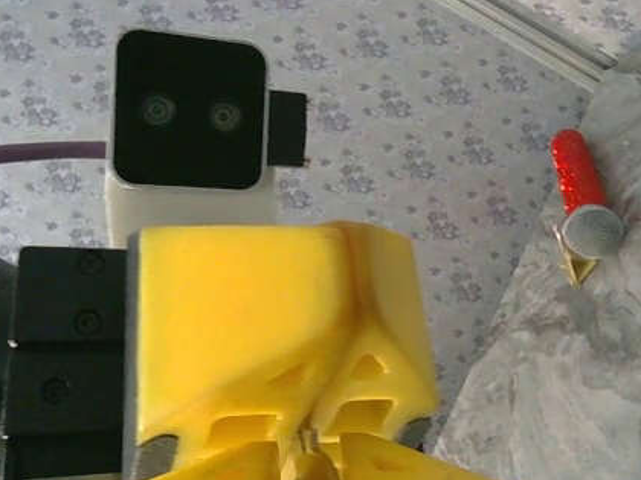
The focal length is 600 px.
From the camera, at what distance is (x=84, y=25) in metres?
0.740

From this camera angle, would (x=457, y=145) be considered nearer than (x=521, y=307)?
No

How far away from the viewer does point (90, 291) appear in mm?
141

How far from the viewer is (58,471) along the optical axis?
132 mm

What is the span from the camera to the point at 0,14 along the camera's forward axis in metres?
0.723

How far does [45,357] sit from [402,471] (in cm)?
9.3

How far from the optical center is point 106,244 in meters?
0.715

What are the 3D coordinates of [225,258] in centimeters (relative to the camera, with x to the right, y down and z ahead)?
(-1.4, 0.3, 8.6)

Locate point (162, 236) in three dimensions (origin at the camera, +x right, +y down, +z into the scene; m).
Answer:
(-0.025, 0.000, 0.092)

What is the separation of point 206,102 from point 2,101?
0.668 metres

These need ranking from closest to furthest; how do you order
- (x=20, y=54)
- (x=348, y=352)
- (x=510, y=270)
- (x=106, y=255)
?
(x=348, y=352) → (x=106, y=255) → (x=20, y=54) → (x=510, y=270)

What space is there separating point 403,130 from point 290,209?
0.187 meters

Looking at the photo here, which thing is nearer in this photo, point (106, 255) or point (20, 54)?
point (106, 255)

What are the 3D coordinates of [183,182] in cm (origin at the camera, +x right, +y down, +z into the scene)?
(-3.7, -1.6, 16.2)

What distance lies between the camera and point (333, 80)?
0.789 meters

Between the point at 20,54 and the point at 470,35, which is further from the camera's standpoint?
the point at 470,35

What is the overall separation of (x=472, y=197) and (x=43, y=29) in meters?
0.592

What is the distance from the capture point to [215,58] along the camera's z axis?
16.5 centimetres

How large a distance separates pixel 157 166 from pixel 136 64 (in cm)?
2.7

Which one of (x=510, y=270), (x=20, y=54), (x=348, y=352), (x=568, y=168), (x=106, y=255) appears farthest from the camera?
(x=510, y=270)

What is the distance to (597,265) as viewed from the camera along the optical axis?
591 millimetres

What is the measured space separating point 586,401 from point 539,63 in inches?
20.26

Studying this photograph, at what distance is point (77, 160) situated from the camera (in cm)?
71.8
